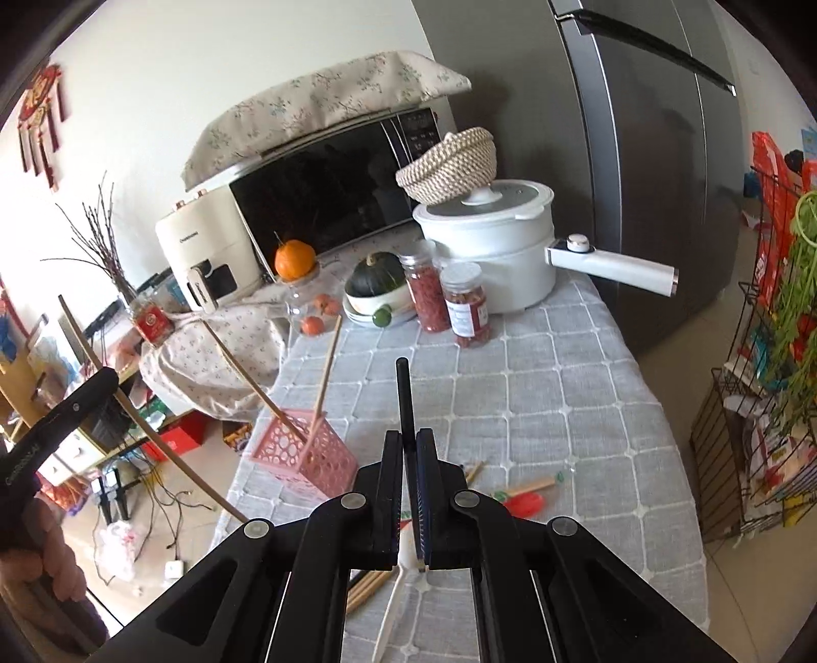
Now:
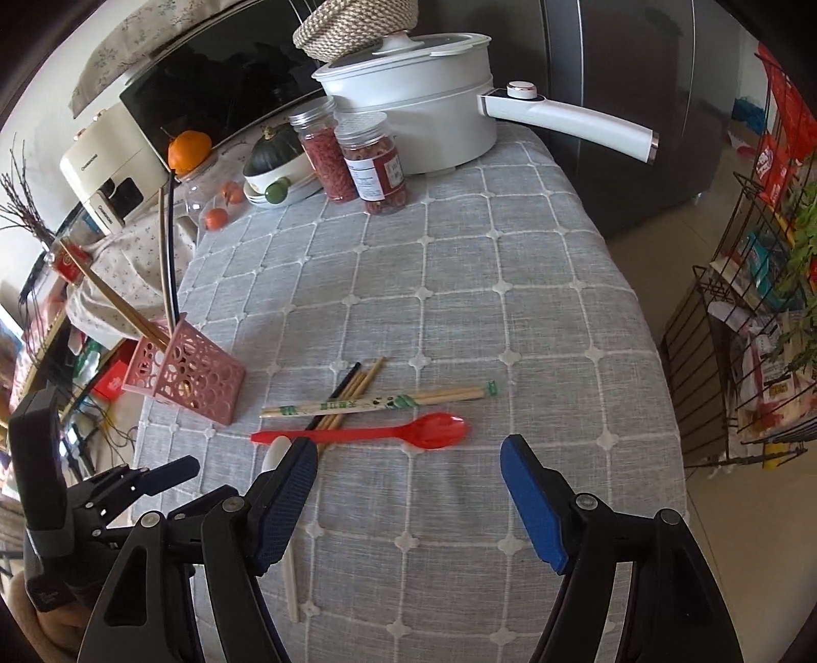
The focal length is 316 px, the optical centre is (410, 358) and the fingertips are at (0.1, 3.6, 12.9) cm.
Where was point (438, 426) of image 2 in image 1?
[527, 502]
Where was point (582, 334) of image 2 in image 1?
[622, 440]
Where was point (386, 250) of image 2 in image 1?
[476, 378]
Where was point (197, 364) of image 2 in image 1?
[328, 454]
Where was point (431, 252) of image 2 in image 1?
[512, 382]
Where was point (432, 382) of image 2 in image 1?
[518, 479]
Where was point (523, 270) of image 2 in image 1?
[580, 396]
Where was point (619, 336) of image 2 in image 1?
[648, 438]
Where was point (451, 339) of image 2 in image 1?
[530, 449]
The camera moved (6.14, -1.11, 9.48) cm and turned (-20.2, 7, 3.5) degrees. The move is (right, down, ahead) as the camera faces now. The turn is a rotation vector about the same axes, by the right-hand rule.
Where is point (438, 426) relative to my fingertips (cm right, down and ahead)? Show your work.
Match in image 1: (527, 502)
Lens distortion: too large to triangulate
Estimated depth ≈ 22.0 cm
Right of the camera = (x - centre x) * depth / focal length = (438 - 410) * 22.0 / 316 = 1.9 cm
Down from the camera = (y - centre y) * depth / focal length = (426 - 358) * 22.0 / 316 = 4.7 cm
From the fingertips = (right, down, depth) - fingertips = (1.9, 4.7, 22.0) - (0.1, 3.6, 12.9) = (1.8, 1.1, 9.1) cm
Between the fingers? no
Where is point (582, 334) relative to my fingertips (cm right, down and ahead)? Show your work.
Match in image 1: (622, 440)
Lens distortion: too large to triangulate
Estimated depth ≈ 22.9 cm
Right of the camera ≈ 14.0 cm
Down from the camera ≈ -2.0 cm
From the fingertips = (right, down, depth) - fingertips = (14.0, -2.0, 22.9) - (0.1, 3.6, 12.9) = (13.9, -5.6, 10.0) cm
Between the fingers? no
